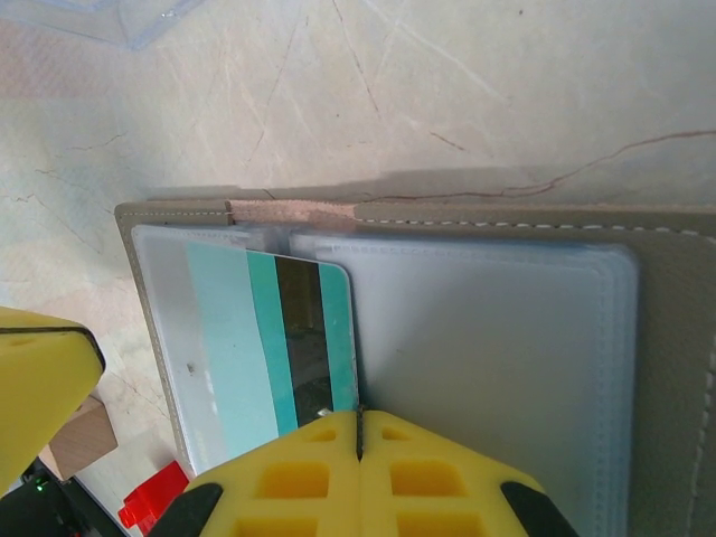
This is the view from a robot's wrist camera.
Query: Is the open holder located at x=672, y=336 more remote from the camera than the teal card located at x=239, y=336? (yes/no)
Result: no
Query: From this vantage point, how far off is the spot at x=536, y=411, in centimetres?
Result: 7.1 cm
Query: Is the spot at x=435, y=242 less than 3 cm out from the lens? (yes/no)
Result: no
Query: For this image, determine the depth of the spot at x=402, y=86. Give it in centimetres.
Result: 7.7 cm
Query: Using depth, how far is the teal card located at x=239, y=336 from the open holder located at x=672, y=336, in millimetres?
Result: 89 mm
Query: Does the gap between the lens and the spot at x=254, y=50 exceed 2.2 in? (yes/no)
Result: yes
